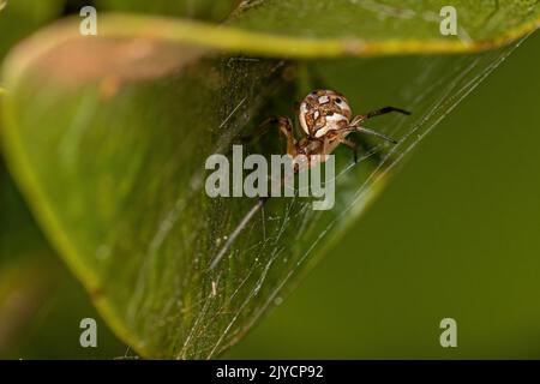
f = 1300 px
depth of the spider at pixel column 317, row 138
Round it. The spider at pixel column 317, row 138 sits about 0.10 m away.
